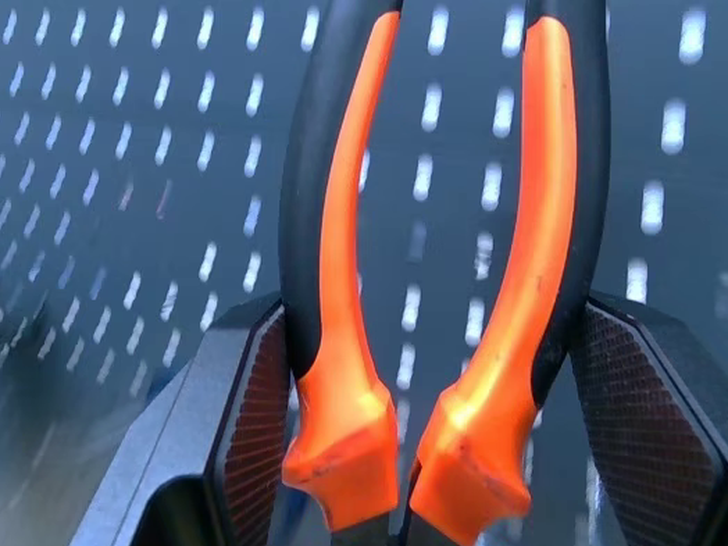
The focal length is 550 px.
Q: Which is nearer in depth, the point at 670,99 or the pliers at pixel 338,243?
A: the pliers at pixel 338,243
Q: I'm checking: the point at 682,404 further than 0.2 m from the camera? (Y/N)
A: N
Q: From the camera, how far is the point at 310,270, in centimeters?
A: 8.3 cm
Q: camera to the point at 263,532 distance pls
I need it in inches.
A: 3.0 in
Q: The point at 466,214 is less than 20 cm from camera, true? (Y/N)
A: Y
